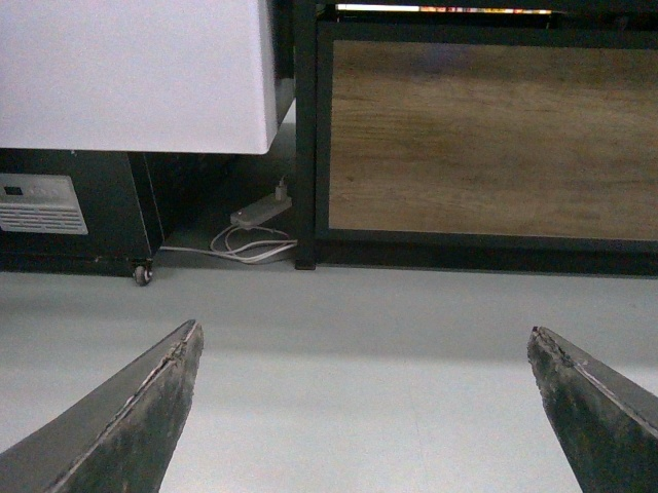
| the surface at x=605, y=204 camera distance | 35.1 in |
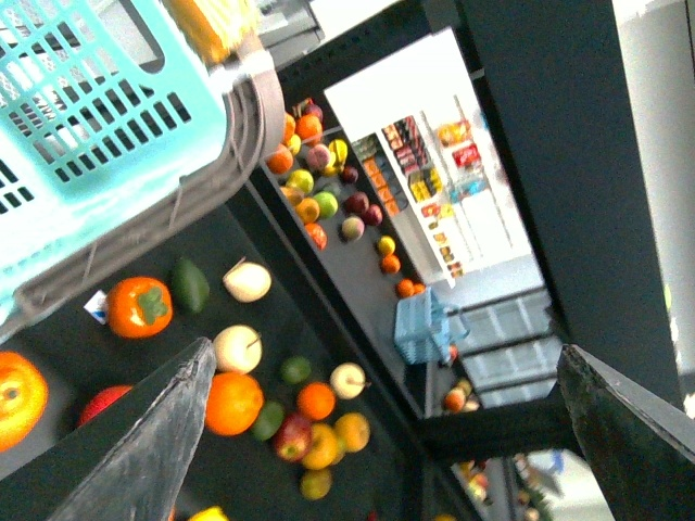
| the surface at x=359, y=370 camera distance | 43.1 in |
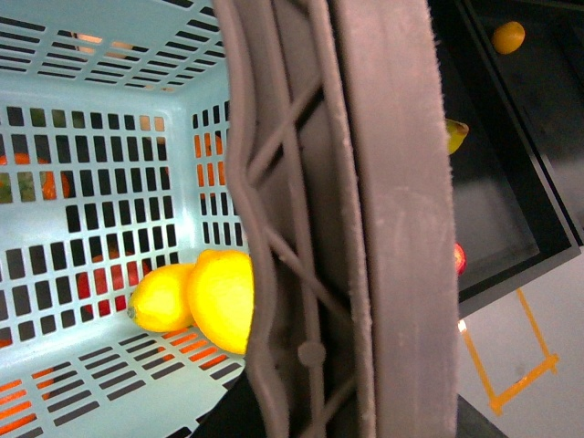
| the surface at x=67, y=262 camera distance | 11.7 in |
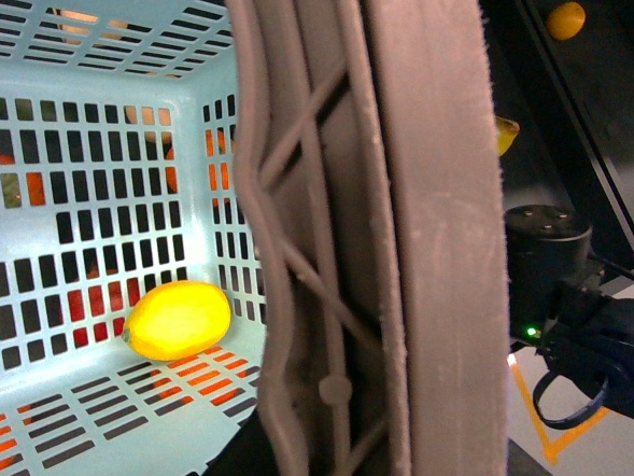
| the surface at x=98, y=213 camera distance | 12.1 in |
